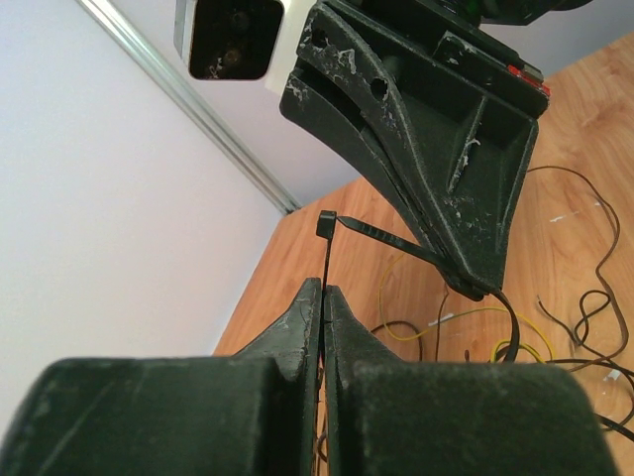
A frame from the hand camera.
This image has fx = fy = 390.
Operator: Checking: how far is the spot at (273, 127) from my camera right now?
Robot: 798 millimeters
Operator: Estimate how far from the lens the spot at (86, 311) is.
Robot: 537 millimeters
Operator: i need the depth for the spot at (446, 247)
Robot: 125 millimeters
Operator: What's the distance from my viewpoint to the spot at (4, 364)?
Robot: 453 millimeters
